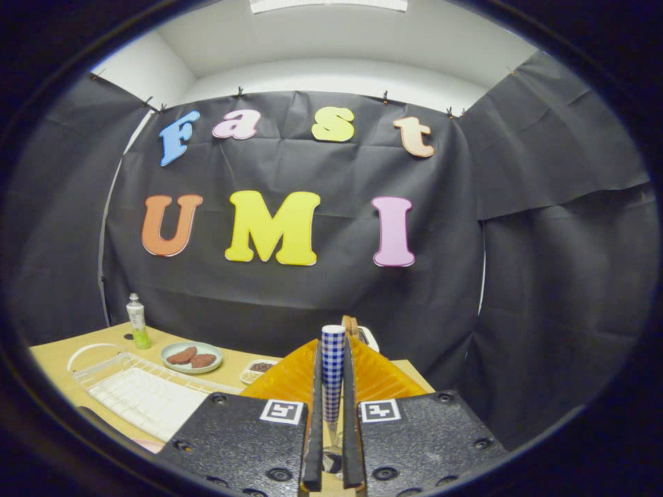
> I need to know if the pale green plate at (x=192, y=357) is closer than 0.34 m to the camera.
Nope
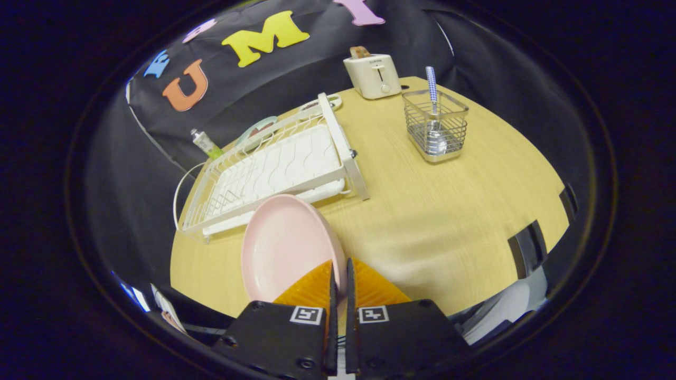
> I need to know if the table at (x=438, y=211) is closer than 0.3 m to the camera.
Yep
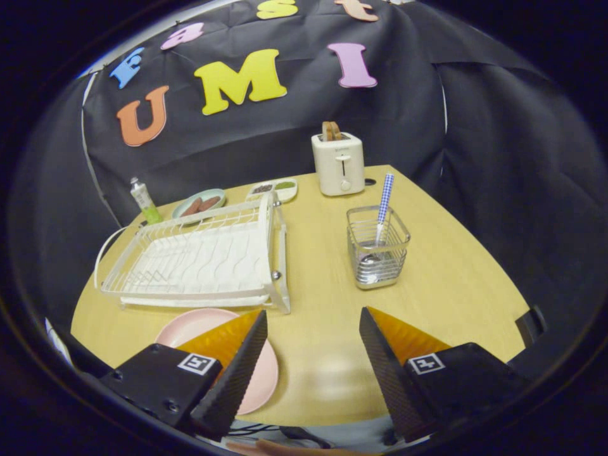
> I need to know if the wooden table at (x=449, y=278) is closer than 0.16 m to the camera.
Nope
